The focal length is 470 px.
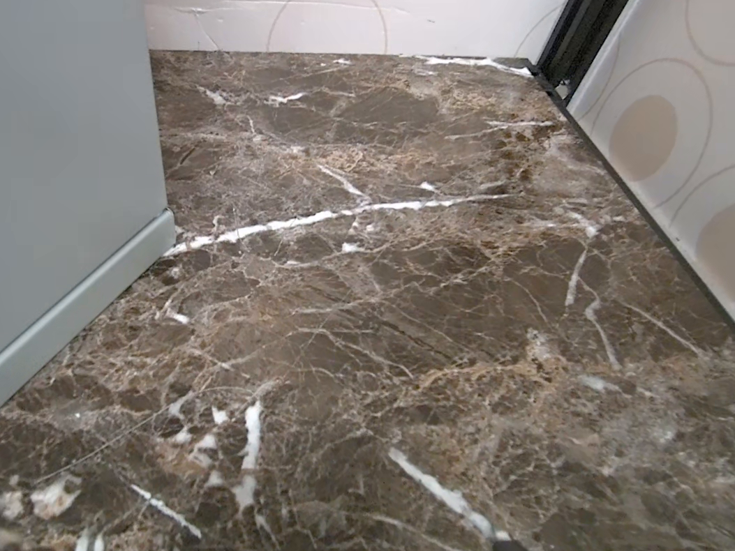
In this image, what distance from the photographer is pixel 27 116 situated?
0.124 metres

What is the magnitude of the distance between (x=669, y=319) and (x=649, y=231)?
6.3cm

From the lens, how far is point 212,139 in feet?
0.931

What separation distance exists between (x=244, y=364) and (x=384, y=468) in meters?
0.067

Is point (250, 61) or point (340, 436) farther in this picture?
point (250, 61)

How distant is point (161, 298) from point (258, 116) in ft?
0.502

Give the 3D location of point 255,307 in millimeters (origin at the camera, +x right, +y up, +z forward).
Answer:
(-53, -14, 211)

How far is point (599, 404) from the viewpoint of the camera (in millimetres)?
223

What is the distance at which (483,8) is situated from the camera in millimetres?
436

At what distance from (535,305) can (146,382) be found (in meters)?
0.185

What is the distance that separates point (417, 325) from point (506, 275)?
61mm

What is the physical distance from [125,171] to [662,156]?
0.385 metres

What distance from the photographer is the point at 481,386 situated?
0.705 ft

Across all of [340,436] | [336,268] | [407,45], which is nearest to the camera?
[340,436]

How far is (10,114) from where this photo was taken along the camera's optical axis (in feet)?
0.387

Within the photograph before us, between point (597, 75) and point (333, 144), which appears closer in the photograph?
point (333, 144)

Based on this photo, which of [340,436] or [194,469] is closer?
[194,469]

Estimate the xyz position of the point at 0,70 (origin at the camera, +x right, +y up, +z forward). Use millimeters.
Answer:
(-99, 53, 111)

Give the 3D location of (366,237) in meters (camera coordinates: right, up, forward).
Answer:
(-0.003, 0.018, 0.257)

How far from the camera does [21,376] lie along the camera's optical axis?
0.513 feet

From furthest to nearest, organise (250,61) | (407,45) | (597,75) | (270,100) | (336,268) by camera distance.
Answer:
(597,75)
(407,45)
(250,61)
(270,100)
(336,268)

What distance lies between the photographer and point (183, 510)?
0.150m

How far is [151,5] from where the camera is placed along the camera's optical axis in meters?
0.357
